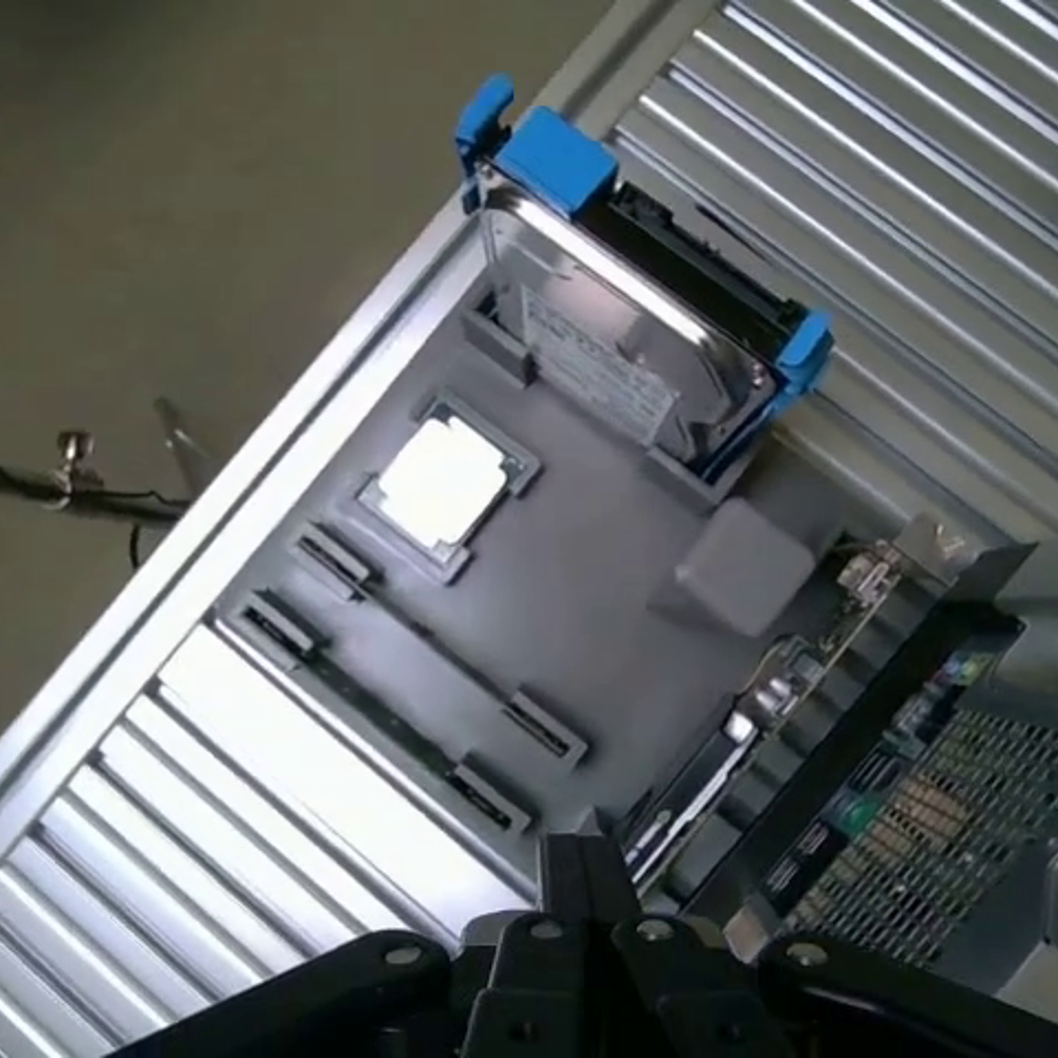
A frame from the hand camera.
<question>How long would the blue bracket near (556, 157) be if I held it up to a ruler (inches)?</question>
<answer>1.2 in</answer>
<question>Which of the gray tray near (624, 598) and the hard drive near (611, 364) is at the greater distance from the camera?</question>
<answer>the gray tray</answer>
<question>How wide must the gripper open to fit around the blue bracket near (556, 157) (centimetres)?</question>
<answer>2.1 cm</answer>
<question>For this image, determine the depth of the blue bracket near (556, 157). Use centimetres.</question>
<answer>22.4 cm</answer>
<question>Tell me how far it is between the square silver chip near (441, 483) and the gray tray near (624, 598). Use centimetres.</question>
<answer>8.9 cm</answer>
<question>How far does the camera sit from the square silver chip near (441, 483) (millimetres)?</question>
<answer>357 mm</answer>
